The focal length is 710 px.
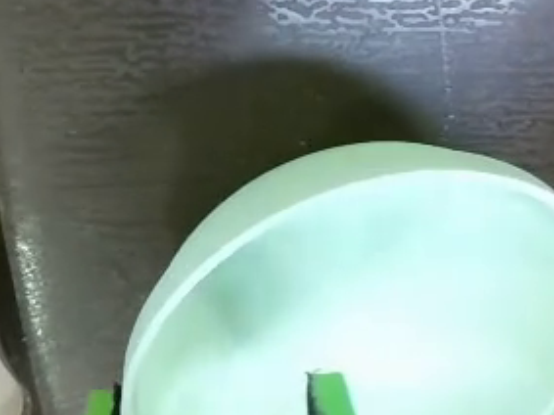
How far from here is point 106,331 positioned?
190 millimetres

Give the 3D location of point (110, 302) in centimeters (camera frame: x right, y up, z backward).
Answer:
(-4.4, -2.5, -18.5)

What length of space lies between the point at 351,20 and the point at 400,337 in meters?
0.081

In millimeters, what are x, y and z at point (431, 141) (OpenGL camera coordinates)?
(40, 17, -179)

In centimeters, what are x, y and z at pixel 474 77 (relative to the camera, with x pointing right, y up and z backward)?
(5.0, 3.3, -17.2)

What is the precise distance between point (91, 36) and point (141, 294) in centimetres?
7.1

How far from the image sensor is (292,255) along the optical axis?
0.166m

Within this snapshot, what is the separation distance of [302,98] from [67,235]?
67mm

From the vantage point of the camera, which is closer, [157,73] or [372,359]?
[157,73]

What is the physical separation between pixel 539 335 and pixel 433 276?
1.21 inches

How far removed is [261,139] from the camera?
6.69 inches

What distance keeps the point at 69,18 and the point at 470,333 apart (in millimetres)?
124

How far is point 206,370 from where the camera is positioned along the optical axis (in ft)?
0.543

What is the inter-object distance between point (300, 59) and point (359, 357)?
78 millimetres

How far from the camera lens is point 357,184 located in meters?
0.127

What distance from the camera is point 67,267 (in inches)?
6.95

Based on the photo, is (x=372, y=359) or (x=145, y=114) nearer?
(x=145, y=114)

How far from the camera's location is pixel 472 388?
180 mm

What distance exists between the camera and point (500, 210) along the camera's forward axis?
15.4 centimetres

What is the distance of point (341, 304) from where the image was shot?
6.84 inches
